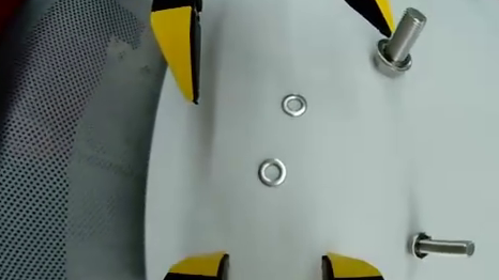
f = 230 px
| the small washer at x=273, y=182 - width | 0.019 metres |
